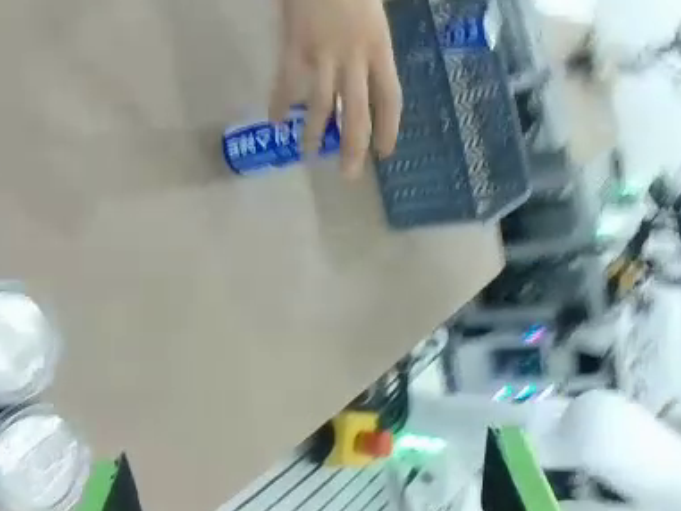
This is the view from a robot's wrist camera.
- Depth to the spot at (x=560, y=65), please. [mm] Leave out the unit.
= 2207
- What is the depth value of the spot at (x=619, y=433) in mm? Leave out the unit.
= 811
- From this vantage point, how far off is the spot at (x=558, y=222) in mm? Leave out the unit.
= 2643
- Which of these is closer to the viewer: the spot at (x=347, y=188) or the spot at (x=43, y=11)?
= spot at (x=43, y=11)
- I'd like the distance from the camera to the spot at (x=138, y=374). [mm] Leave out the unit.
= 490
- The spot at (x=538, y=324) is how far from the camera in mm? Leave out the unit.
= 2719
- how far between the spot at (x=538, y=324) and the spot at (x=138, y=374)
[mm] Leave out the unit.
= 2460
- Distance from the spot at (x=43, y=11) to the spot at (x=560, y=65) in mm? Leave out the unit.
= 2106
